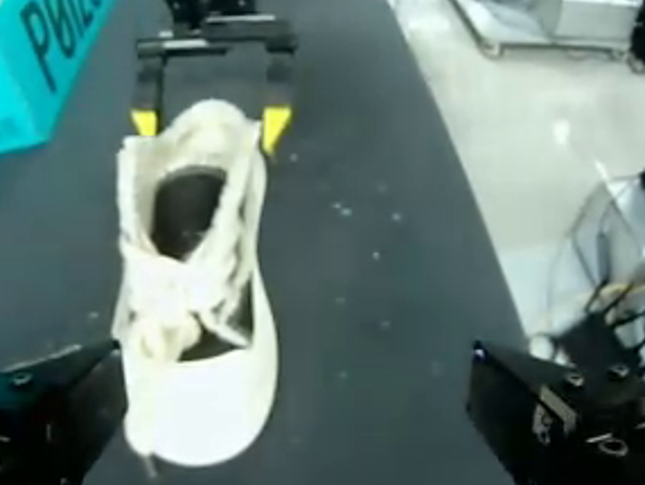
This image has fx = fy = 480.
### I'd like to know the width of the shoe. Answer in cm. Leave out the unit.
8

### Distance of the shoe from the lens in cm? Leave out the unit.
23

